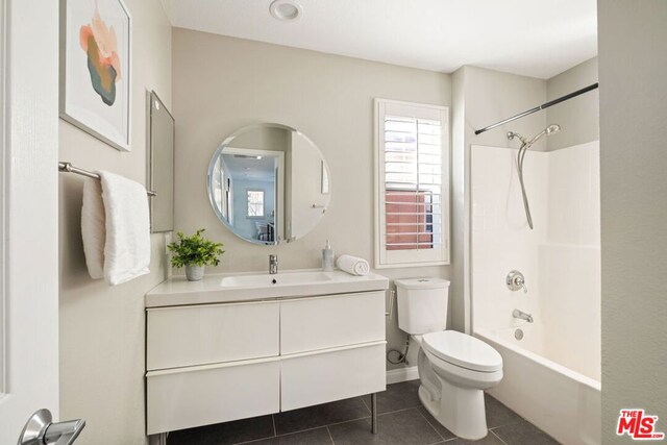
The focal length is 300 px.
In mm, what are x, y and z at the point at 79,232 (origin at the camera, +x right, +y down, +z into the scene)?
(-711, 29, 851)

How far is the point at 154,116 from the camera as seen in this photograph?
143cm

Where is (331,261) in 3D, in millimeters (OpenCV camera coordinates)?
(-10, 255, 2008)

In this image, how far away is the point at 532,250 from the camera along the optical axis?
244 centimetres

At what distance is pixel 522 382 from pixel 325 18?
8.08 ft

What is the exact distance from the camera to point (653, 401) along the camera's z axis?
0.87 metres

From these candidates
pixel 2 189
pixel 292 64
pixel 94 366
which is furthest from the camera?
pixel 292 64

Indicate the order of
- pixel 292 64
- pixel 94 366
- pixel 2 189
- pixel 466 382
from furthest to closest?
pixel 292 64, pixel 466 382, pixel 94 366, pixel 2 189

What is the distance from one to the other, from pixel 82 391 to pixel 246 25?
6.30 feet

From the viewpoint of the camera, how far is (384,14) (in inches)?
68.1

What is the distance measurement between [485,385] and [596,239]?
140 cm

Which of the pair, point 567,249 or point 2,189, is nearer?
point 2,189

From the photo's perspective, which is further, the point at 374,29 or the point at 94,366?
the point at 374,29

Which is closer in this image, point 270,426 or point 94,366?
point 94,366

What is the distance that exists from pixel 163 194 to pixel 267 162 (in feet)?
2.16

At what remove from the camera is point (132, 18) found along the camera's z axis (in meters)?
1.20

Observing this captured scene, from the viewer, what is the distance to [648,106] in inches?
34.5

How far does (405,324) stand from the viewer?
2.10m

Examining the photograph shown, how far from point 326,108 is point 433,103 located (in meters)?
0.87

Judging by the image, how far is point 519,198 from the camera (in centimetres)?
239

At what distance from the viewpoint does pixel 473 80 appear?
2.30 meters

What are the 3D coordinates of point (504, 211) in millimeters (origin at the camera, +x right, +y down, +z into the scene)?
(1325, -89, 2348)

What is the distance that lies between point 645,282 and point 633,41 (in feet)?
2.35
